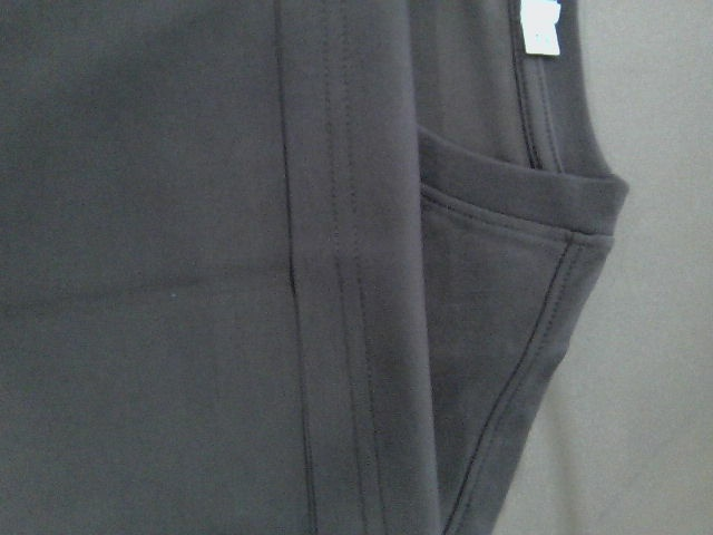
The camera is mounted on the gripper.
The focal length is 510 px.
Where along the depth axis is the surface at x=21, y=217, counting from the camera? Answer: 157 millimetres
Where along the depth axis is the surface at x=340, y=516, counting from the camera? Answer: 159 millimetres
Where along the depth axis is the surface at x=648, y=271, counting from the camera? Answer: 173 millimetres
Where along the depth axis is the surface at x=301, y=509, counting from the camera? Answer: 159 millimetres
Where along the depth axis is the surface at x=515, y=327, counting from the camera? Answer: 167 millimetres
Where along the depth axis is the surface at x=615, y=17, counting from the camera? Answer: 176 millimetres
